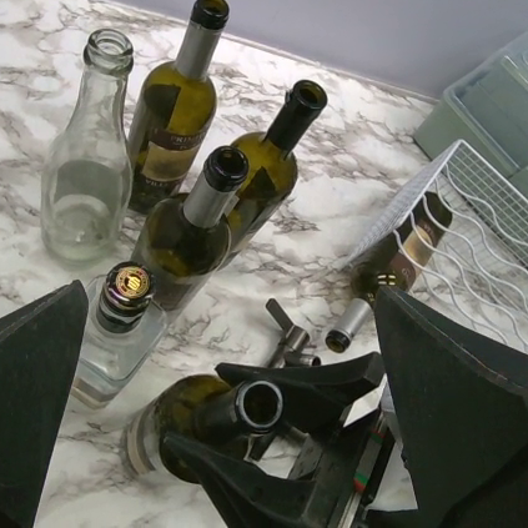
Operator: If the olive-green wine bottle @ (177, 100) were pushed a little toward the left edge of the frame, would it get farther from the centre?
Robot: yes
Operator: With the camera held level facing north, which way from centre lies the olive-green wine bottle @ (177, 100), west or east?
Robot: west
